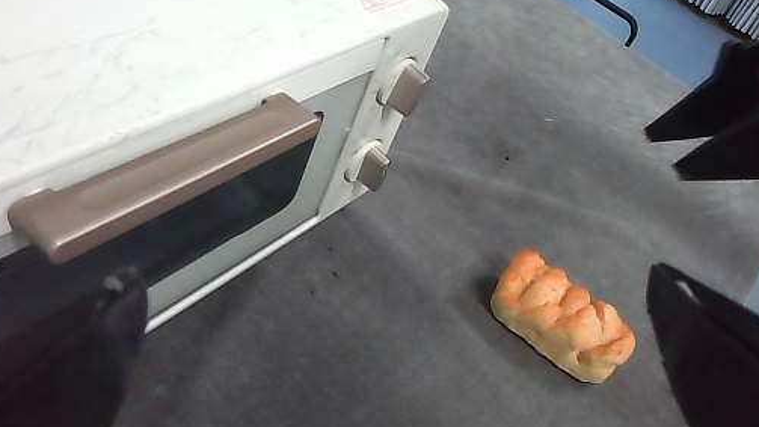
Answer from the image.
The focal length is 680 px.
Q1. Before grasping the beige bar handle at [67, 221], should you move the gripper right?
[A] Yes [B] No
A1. B

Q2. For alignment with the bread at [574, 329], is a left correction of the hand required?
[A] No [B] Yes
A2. A

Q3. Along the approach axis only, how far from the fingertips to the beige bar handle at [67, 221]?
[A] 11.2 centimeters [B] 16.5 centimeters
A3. A

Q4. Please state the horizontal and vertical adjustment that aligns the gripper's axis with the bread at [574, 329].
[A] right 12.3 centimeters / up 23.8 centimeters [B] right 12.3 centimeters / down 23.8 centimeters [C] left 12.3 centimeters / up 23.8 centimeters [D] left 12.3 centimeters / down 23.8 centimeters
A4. B

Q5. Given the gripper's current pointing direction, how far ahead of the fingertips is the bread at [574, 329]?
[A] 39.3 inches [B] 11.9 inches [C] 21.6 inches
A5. B

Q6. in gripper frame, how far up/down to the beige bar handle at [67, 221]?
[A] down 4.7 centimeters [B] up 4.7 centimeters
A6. A

